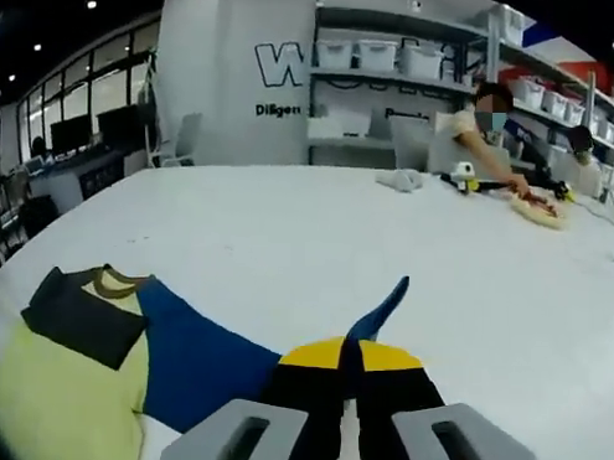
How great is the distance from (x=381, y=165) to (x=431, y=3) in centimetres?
190.0

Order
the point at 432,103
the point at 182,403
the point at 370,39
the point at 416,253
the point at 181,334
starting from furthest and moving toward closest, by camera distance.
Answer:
the point at 432,103, the point at 370,39, the point at 416,253, the point at 181,334, the point at 182,403

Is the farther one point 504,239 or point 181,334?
point 504,239

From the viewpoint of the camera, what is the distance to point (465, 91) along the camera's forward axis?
1.58m

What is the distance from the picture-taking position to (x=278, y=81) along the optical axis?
224.0 cm

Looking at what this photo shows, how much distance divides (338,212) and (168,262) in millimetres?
371

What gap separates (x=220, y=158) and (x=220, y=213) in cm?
225.9

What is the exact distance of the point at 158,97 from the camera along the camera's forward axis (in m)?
2.03

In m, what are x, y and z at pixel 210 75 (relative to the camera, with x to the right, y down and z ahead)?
(-0.949, -1.405, 2.015)

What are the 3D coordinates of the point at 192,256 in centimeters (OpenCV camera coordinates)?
(-20.1, 4.6, 42.9)

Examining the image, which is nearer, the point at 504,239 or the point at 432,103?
the point at 504,239

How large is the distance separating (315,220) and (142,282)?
1.181 feet

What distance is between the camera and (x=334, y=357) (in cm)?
9.0

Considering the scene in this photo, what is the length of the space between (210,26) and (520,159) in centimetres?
334.1

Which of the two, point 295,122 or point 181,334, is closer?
point 181,334

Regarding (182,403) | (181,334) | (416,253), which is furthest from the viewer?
(416,253)

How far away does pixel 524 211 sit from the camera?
0.59m

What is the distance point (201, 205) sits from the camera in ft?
2.06

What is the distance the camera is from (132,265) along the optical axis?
39.3 centimetres

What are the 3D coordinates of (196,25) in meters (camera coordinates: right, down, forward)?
(-1.151, -1.909, 1.782)

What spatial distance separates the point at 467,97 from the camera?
203.6 centimetres

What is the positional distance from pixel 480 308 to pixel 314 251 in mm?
280

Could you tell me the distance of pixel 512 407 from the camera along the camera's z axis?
0.16m
